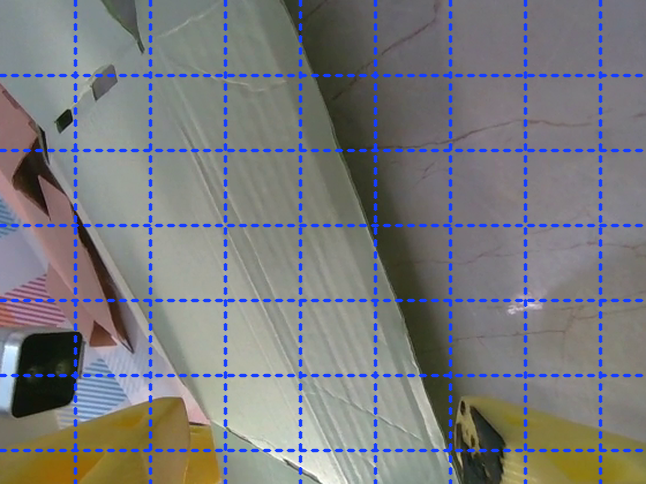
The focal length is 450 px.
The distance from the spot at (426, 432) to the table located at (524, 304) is 4.3 cm.
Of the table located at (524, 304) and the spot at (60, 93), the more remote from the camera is the spot at (60, 93).
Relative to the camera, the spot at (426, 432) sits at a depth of 11.2 cm.
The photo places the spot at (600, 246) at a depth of 7.6 cm.
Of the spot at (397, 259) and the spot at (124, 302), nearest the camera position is the spot at (397, 259).
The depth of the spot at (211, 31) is 9.2 cm.
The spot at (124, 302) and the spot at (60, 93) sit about 28.1 cm from each other.
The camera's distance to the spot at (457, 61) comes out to 7.9 cm.
